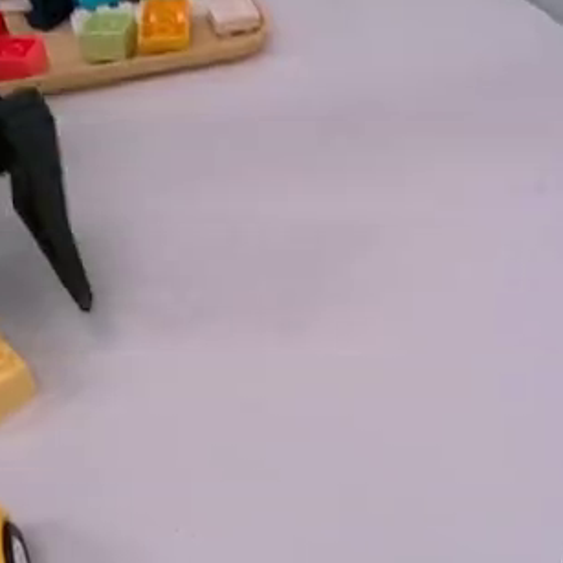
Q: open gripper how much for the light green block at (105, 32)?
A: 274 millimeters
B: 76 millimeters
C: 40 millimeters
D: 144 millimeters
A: C
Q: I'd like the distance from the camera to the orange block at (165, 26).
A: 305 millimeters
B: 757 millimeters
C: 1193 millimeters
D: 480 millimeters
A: D
